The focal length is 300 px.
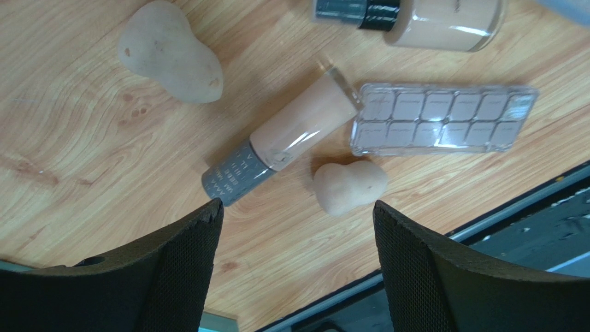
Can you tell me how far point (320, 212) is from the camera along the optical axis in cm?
26.3

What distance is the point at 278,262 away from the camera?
0.294 metres

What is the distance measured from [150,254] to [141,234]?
0.195m

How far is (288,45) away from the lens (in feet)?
0.583

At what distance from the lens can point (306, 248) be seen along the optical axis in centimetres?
28.8

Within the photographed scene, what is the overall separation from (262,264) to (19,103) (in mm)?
219

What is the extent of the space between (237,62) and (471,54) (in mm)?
153

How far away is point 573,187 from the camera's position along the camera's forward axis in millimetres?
290

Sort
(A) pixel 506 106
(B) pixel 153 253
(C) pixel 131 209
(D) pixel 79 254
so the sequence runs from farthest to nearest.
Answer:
(D) pixel 79 254
(C) pixel 131 209
(A) pixel 506 106
(B) pixel 153 253

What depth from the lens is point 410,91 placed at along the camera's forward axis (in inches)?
7.70

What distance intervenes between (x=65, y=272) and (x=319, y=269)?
27.2 centimetres

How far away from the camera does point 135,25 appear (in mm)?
134

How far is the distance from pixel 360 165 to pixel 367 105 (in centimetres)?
4.6

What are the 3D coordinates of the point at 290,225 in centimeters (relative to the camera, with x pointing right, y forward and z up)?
(-0.8, 26.7, -5.0)

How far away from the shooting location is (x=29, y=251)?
24.3 centimetres

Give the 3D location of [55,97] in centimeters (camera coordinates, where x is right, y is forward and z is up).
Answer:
(-14.6, 17.7, 4.3)

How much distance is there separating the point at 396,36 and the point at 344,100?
0.044 metres

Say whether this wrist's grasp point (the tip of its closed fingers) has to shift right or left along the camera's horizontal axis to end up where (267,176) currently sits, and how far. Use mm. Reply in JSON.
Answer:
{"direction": "left", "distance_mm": 20}

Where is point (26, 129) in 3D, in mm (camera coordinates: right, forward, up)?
(-171, 186, 25)

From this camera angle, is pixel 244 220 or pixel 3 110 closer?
pixel 3 110

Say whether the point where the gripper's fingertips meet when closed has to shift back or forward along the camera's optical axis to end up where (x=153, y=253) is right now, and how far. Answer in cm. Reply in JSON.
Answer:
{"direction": "back", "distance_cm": 6.8}

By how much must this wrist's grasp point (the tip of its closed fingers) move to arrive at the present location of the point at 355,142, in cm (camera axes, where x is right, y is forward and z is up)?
(4.0, 6.2, 3.8)

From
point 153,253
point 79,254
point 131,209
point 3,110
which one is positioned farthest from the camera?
point 79,254

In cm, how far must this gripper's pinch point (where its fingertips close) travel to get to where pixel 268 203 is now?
10.2

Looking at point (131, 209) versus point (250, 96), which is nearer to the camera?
point (250, 96)

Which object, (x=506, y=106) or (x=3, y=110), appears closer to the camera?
(x=3, y=110)

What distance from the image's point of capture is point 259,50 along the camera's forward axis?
0.177 meters
